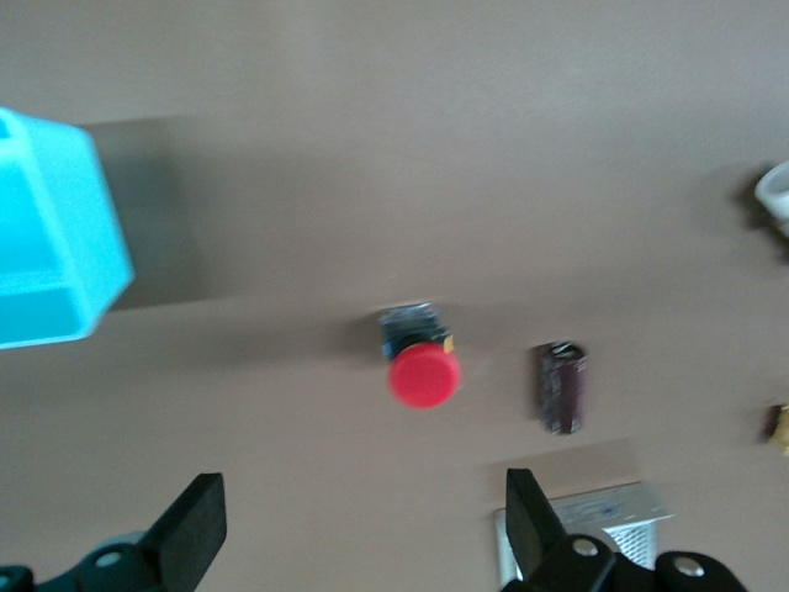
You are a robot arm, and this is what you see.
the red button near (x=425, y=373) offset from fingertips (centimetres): right: 2.5, then up: 1.6, then forward: 9.4
